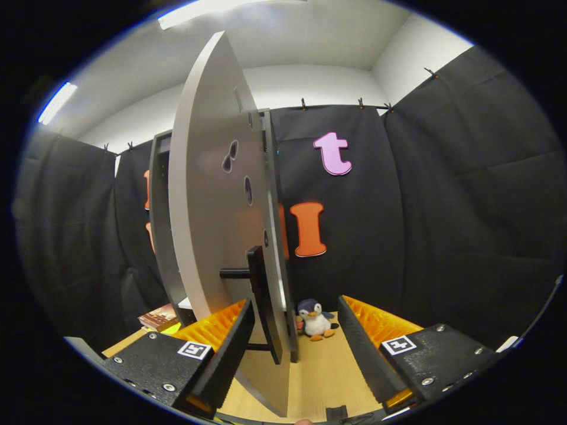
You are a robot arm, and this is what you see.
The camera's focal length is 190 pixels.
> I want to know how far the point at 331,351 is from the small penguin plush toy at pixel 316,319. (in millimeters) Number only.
170
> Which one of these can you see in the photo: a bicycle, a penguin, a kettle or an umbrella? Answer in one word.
Penguin
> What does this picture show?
It shows your two gripper fingers in front of an open cabinet door with a black handle, with a plush penguin on the wooden surface and black curtains behind.
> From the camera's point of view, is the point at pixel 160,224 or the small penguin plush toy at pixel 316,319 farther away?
small penguin plush toy
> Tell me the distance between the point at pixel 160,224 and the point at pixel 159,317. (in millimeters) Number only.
582
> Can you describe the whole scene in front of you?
A pale grey door with a black handle stands open in the middle of the view, between your two gripper fingers with their orange pads. A plush penguin sits on a light wooden surface beside it. Black curtains surround the area, with a pink letter t and orange letters hanging on them, and bright lights shine from the ceiling.
